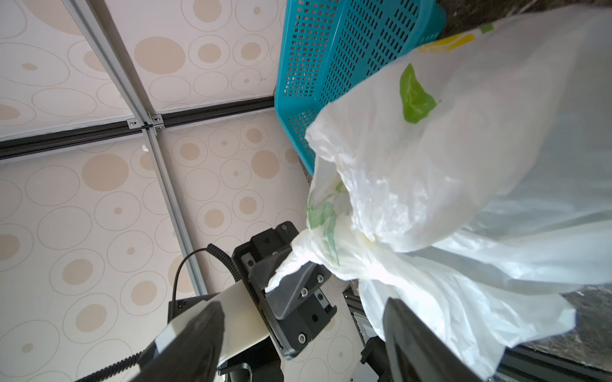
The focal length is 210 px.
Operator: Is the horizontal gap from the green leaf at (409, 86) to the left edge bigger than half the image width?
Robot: Yes
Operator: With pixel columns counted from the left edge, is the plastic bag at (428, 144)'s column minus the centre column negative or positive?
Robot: Positive
